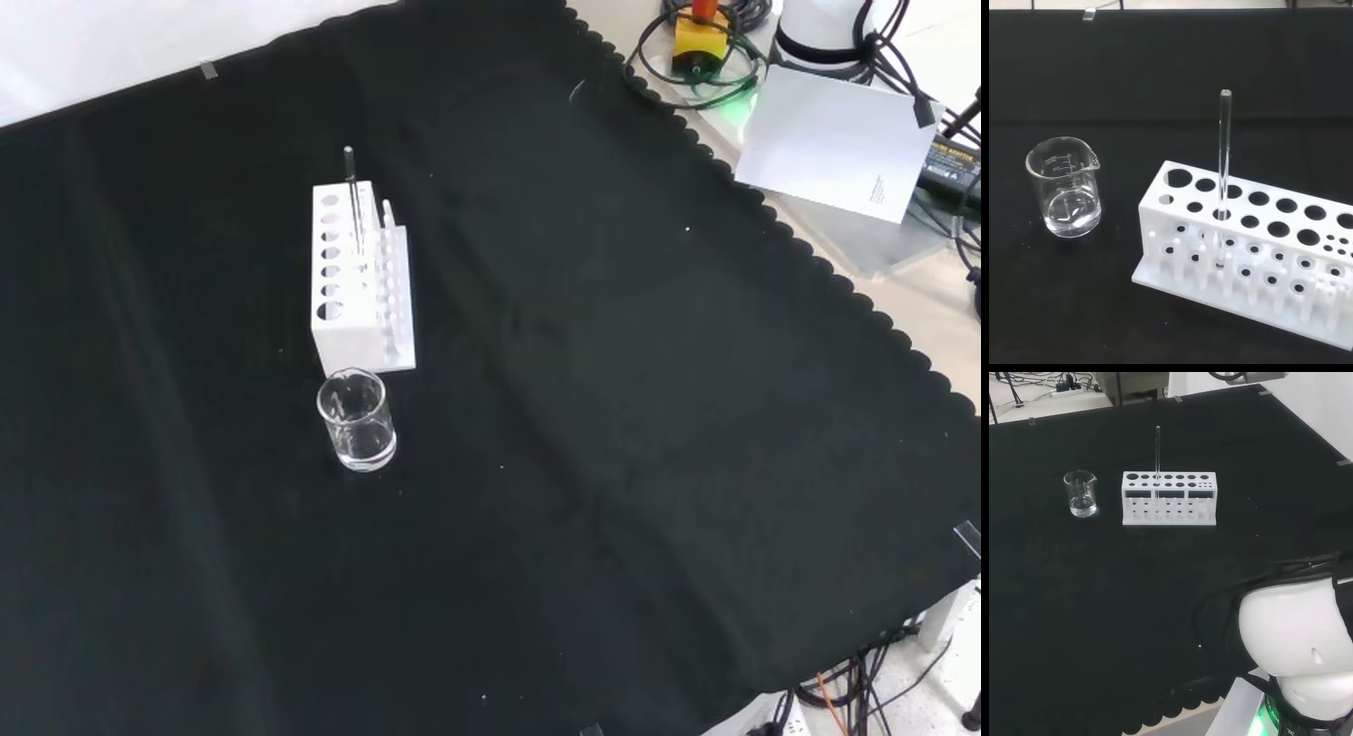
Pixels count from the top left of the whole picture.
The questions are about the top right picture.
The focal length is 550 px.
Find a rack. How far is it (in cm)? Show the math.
Position in the image: (1259, 254)
Edges: (1234, 312), (1274, 186)
Apparent span = sqrt((1274 - 1234)^2 + (312 - 186)^2) = 132 px
True span ≈ 13.2 cm
Distance = focal length * true span / apparent span = 550 * 13.2 / 132 = 55.0 cm
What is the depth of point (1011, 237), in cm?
63.2
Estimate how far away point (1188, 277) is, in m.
0.580
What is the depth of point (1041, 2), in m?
2.675
